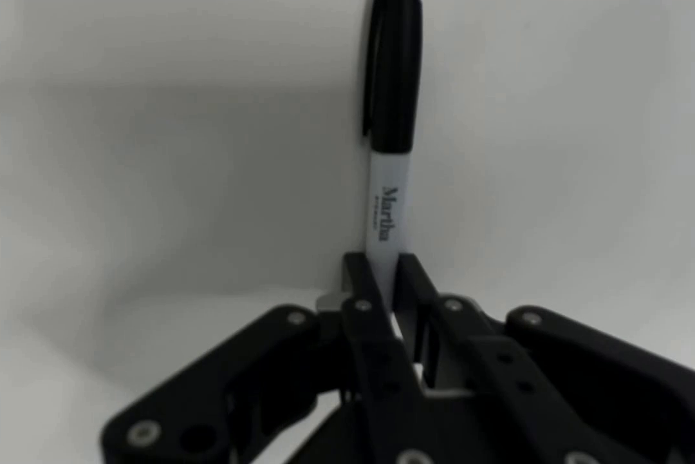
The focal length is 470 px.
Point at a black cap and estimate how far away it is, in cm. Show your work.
Location: (394, 46)
Edge pixels: (366, 74), (419, 78)
Size in the image = sqrt((419 - 366)^2 + (78 - 74)^2) = 53 px
True size ≈ 1.7 cm
Depth = focal length * true size / size in the image = 470 * 1.7 / 53 = 15.1 cm
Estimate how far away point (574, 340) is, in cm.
11.0
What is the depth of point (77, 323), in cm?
17.1
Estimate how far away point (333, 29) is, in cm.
14.3
